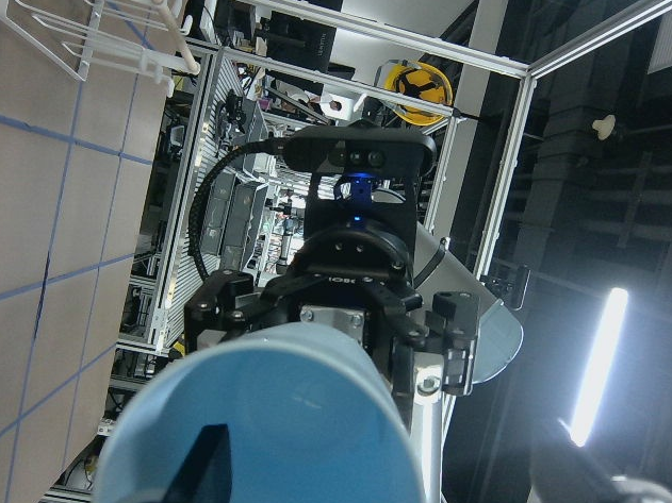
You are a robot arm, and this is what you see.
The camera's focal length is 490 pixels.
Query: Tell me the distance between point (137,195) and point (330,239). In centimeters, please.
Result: 106.7 cm
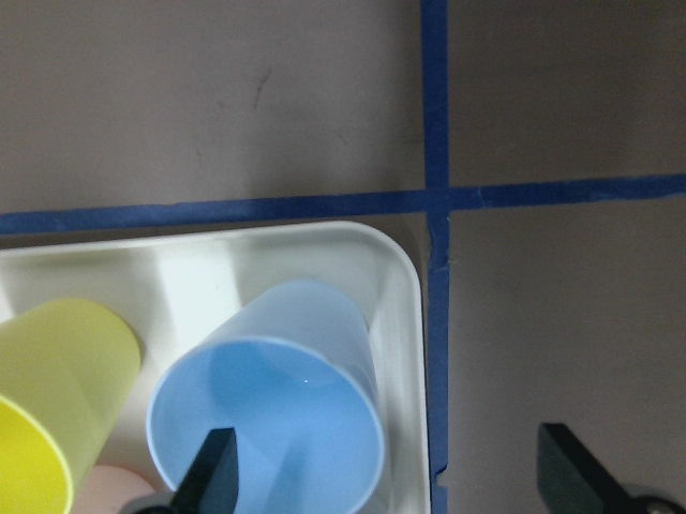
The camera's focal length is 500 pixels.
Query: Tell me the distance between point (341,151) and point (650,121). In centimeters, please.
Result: 12.5 cm
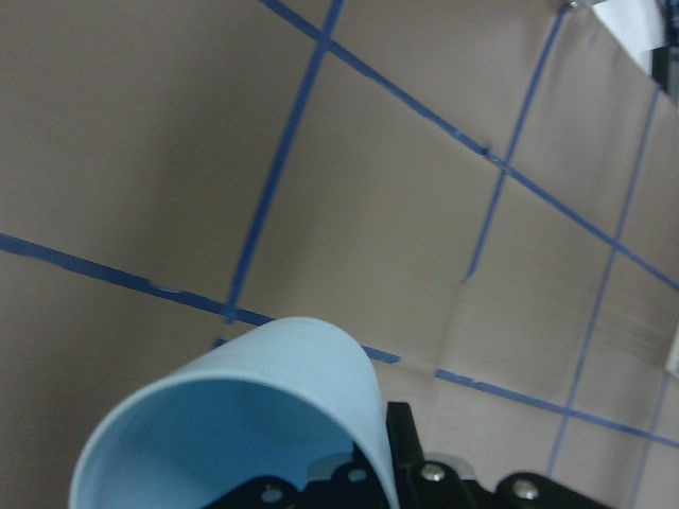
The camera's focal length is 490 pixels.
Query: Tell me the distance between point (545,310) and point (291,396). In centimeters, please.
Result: 48.7 cm
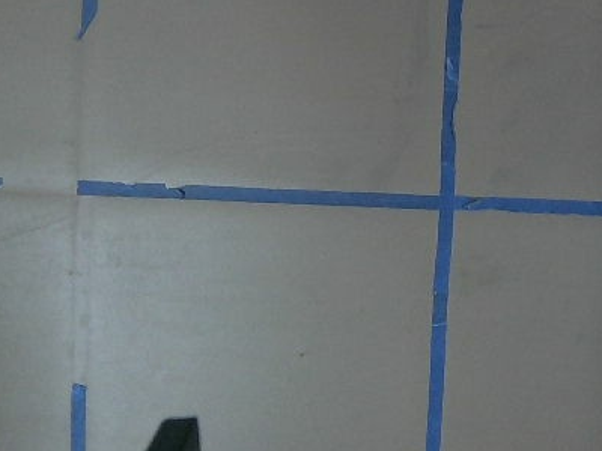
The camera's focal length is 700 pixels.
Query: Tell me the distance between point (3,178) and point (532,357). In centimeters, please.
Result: 38.0 cm
